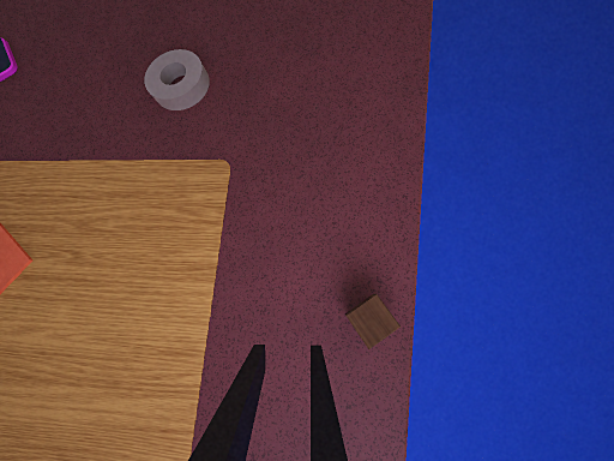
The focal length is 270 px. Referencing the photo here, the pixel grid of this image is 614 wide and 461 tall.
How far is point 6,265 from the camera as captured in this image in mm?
292

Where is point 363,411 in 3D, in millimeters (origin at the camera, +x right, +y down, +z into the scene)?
(47, 148, 224)

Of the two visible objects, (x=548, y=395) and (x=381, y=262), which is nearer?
(x=381, y=262)

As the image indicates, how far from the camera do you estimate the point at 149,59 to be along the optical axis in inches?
13.95

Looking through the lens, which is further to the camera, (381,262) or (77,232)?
(77,232)

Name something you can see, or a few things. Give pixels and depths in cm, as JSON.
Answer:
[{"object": "block", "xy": [372, 321], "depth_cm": 21.3}]

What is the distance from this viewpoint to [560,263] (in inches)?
38.52

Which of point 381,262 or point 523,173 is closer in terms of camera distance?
point 381,262

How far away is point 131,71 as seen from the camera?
0.352m

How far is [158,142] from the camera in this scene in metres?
0.318

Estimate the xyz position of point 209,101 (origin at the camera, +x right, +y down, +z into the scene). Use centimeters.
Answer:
(-11.7, -15.4, 32.6)

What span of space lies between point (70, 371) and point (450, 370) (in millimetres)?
1038

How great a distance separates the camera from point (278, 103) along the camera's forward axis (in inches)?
12.34

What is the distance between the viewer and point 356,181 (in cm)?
27.8

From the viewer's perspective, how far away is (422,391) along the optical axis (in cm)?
92.2

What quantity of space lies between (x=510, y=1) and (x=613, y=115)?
2.335 feet

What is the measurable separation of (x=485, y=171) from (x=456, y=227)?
272mm

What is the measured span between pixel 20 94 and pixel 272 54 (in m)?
0.343
